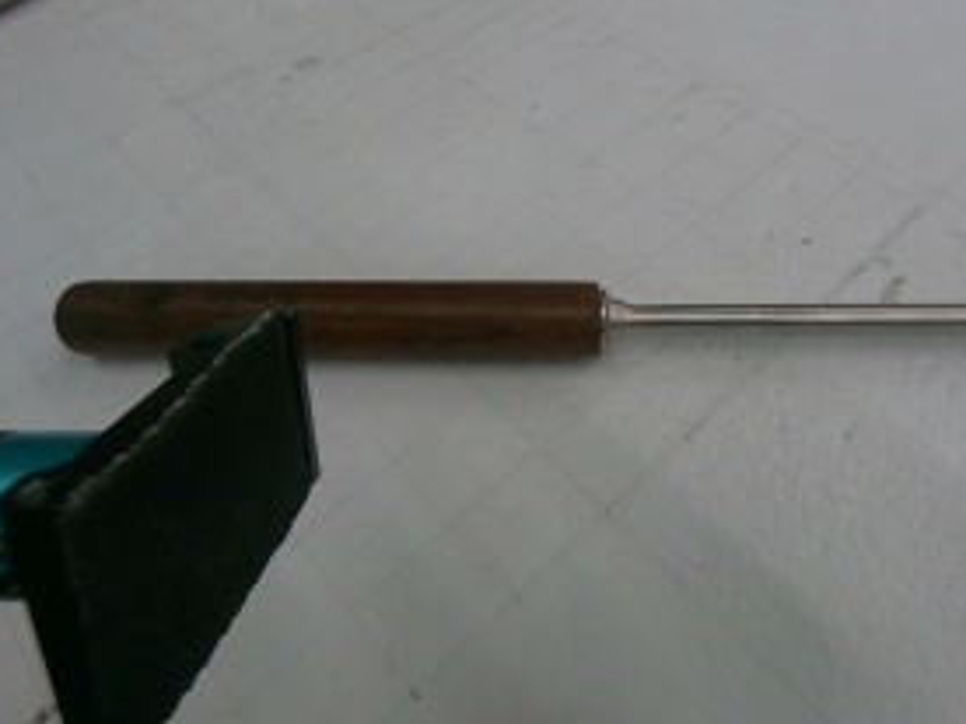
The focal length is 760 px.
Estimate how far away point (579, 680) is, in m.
0.13
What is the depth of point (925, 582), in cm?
14.0
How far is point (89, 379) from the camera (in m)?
0.18
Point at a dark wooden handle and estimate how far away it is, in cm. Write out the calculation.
Pixel: (372, 320)
Edges: (57, 316), (600, 323)
Size in pixels = √((600 − 57)² + (323 − 316)²) = 543 px
Physical size ≈ 12.2 cm
Distance from the camera = focal length × physical size / size in pixels = 760 × 12.2 / 543 = 17.1 cm
